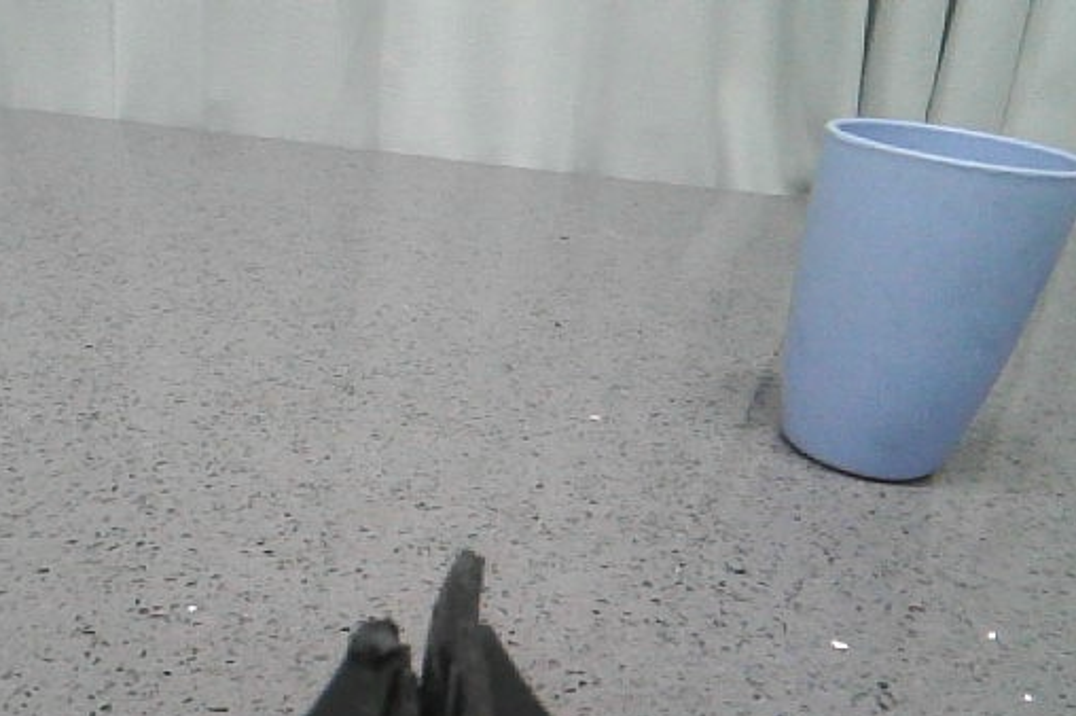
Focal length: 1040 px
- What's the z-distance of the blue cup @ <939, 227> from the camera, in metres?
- Approximately 0.301 metres.
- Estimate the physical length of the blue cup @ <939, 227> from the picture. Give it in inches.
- Approximately 4.7 inches.
